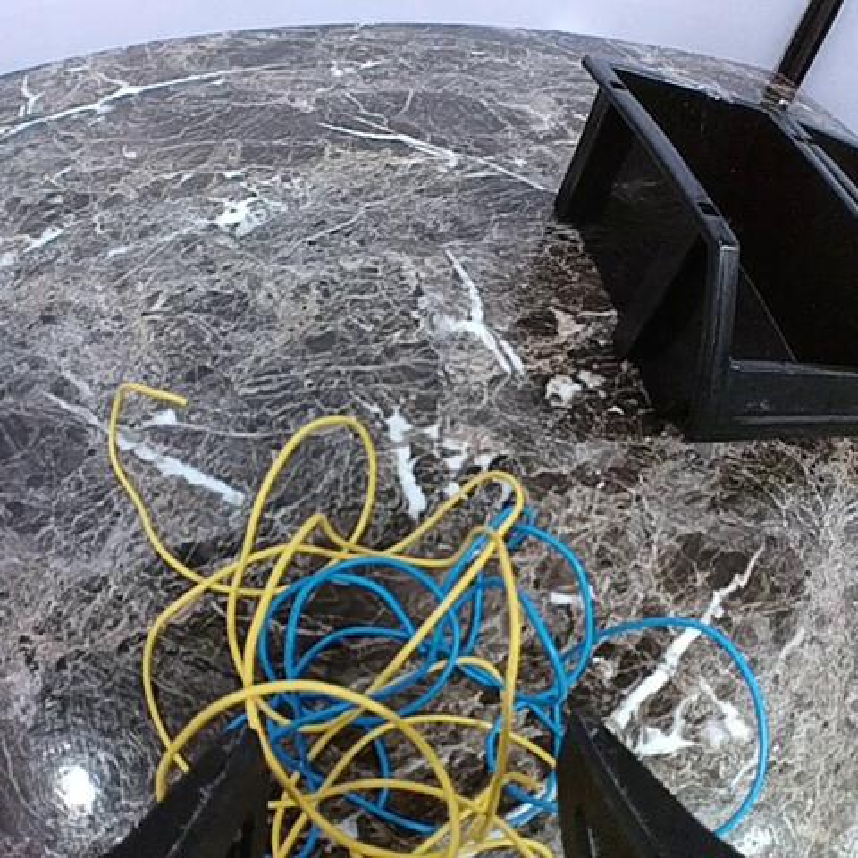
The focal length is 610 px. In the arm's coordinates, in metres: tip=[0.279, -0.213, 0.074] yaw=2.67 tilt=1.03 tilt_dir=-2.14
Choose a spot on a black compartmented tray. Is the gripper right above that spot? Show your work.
Black compartmented tray: pixel (769, 299)
Where the gripper would land: (374, 774)
Error right in the image ≈ 0.199 m
Error up in the image ≈ 0.202 m
Image right, in the arm's axes = (cos(yaw), sin(yaw)) = (cos(2.67), sin(2.67)) = (-0.891, 0.454)
Image up, in the arm's axes = (-sin(yaw), cos(yaw)) = (-0.454, -0.891)
Move = error right * image right + error up * image up = 0.199 * (-0.891, 0.454) + 0.202 * (-0.454, -0.891) = (-0.269, -0.090) m
Goal = tip + move = (0.279, -0.213) + (-0.269, -0.090) = (0.010, -0.303) m
Length of the move = sqrt((-0.269)^2 + (-0.090)^2) = 0.284 m
Lined up (within 0.02 m)? 0.284 >= 0.02, so no
